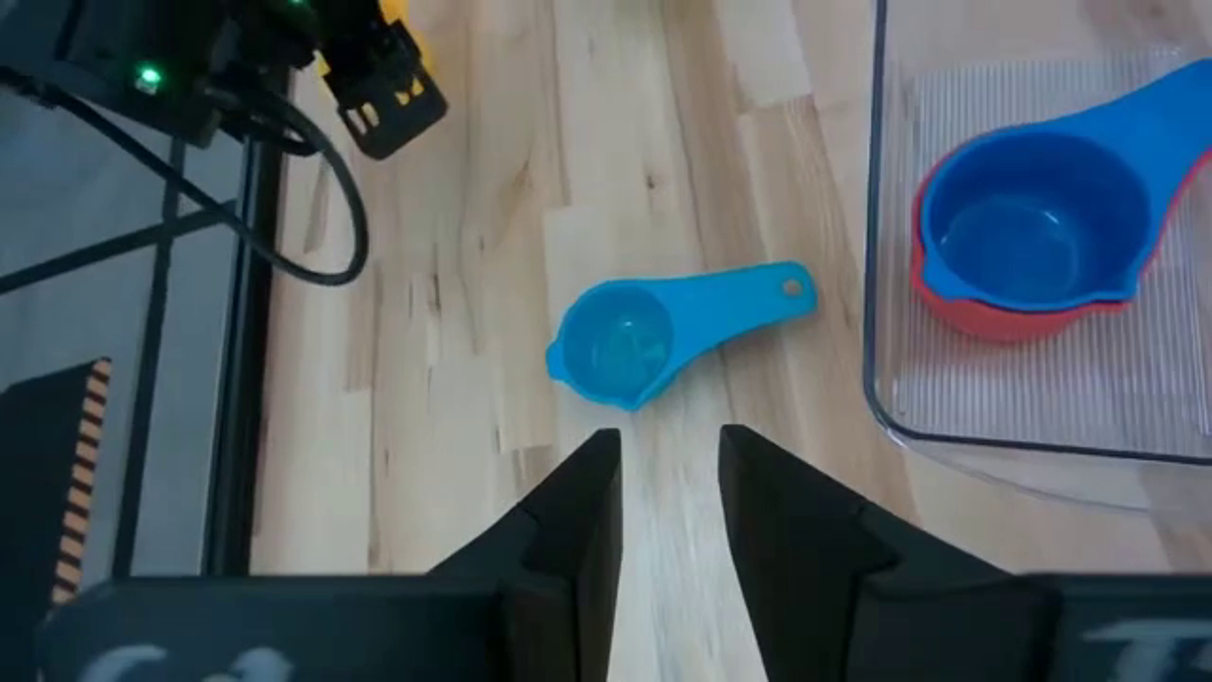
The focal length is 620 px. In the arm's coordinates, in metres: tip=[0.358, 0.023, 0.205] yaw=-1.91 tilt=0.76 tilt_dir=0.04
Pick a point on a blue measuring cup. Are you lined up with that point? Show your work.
Blue measuring cup: pixel (641, 324)
Going straight down, the gripper lands at: (780, 525)
Offset right in the image ≈ -0.061 m
Offset up in the image ≈ 0.105 m
Image right, in the arm's axes = (cos(yaw), sin(yaw)) = (cos(-1.91), sin(-1.91)) = (-0.333, -0.943)
Image up, in the arm's axes = (-sin(yaw), cos(yaw)) = (0.943, -0.333)
Move = offset right · image right + offset up · image up = -0.061 · (-0.333, -0.943) + 0.105 · (0.943, -0.333) = (0.119, 0.023) m
New position = tip + move = (0.358, 0.023) + (0.119, 0.023) = (0.477, 0.046) m
Distance to move = √(0.119² + 0.023²) = 0.121 m
Lined up (within 0.02 m)? 0.121 ≥ 0.02, so no
